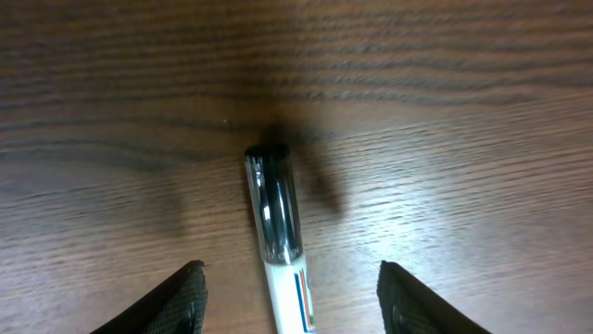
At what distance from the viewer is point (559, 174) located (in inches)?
4.66

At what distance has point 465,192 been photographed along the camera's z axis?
11.7 cm

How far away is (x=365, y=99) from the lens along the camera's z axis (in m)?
0.101

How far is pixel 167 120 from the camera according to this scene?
9.6cm

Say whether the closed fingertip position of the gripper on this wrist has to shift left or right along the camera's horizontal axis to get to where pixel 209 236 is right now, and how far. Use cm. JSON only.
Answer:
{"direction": "left", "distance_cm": 3.1}

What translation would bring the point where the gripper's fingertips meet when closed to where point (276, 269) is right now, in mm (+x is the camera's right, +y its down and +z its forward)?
(-6, 1, 8)

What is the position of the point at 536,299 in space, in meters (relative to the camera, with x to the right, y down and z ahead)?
(0.115, 0.063, 0.141)

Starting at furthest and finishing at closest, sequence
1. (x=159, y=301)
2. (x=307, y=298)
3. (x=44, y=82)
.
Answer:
(x=307, y=298), (x=44, y=82), (x=159, y=301)

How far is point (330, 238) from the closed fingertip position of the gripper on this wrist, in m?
0.028

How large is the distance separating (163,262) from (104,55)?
74 mm

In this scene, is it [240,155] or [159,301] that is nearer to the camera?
[159,301]

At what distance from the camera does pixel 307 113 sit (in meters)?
0.100

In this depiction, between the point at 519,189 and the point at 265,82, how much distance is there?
10.8cm

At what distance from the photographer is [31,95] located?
90 mm

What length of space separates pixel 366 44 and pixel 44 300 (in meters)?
0.150

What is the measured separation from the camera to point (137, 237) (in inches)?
4.31

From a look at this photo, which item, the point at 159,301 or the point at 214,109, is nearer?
the point at 159,301

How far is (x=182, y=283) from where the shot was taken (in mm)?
76

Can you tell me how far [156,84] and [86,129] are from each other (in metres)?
0.027

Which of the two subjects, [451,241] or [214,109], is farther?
[451,241]

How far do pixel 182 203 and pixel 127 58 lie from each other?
5.0cm

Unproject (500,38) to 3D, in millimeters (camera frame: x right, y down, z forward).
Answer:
(68, -42, 98)

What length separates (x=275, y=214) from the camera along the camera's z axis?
9.7 centimetres

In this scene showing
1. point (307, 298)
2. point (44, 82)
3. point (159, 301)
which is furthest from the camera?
point (307, 298)

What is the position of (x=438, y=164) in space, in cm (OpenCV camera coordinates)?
(5.4, 0.0, 11.1)

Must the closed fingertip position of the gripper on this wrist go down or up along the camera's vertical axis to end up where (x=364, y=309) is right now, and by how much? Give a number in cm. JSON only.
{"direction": "down", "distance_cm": 2.8}
